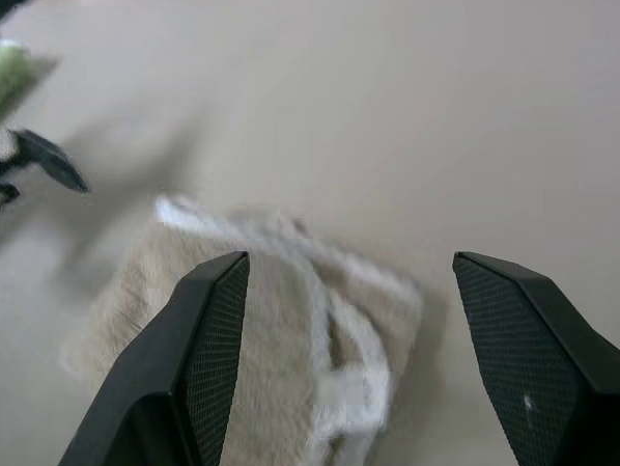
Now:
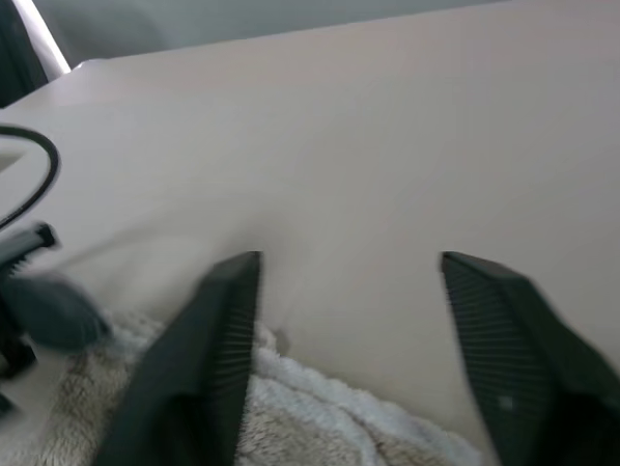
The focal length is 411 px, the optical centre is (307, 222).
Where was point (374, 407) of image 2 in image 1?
[368, 269]
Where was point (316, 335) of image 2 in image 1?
[329, 220]
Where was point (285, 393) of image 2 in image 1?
[306, 259]
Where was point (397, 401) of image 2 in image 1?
[384, 265]
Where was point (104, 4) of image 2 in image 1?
out of view
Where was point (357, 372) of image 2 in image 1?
[357, 246]
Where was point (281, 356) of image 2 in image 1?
[303, 234]
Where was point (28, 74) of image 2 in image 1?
out of view
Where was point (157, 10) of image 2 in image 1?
out of view
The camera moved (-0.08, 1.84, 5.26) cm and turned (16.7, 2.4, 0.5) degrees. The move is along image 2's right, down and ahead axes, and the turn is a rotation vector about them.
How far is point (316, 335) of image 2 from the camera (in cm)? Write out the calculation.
Match in image 1: (329, 220)
Lens distortion: small
Corrected for the turn = (329, 220) rotated by (-16.7, -2.4, -0.5) degrees = (313, 343)
Parallax in y = 343 − 335 = 8 px, too small to triangulate
Estimated depth ≈ 18.1 cm
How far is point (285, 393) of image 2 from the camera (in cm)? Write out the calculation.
Match in image 1: (306, 259)
Lens distortion: small
Corrected for the turn = (306, 259) rotated by (-16.7, -2.4, -0.5) degrees = (289, 387)
Parallax in y = 387 − 393 = -6 px, too small to triangulate
Estimated depth ≈ 16.0 cm
